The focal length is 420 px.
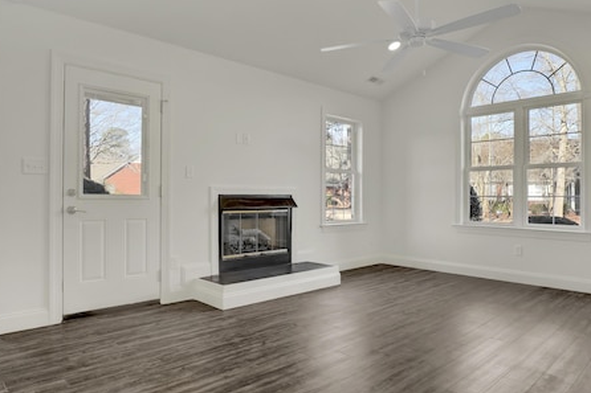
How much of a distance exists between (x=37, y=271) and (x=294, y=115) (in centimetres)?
340

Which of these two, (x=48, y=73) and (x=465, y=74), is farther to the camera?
(x=465, y=74)

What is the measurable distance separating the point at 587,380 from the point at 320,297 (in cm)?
253

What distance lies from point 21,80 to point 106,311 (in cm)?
212

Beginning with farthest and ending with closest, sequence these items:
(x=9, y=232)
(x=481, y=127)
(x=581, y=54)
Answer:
(x=481, y=127), (x=581, y=54), (x=9, y=232)

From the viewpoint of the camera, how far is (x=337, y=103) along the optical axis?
6103mm

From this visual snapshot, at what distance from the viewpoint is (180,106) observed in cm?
438

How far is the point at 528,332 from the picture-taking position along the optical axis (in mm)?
3411

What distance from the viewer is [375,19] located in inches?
181

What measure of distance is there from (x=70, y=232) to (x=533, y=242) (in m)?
5.17

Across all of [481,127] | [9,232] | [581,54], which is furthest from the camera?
[481,127]

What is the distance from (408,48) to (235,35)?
6.30 feet

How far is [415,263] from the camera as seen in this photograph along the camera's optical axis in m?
6.37

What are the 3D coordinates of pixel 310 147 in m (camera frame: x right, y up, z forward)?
(0.21, 0.67, 5.75)

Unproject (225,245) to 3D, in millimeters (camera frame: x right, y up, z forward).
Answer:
(-785, -553, 4779)

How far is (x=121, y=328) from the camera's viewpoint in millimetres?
3440

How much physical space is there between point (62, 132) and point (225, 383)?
2562mm

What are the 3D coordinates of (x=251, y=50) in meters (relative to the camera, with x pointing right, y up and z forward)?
(-0.50, 1.64, 4.73)

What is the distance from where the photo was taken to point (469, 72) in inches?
227

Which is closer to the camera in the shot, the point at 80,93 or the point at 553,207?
the point at 80,93

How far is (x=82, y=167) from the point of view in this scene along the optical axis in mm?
3770

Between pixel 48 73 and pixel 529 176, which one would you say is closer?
pixel 48 73

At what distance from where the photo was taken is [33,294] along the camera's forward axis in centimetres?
348
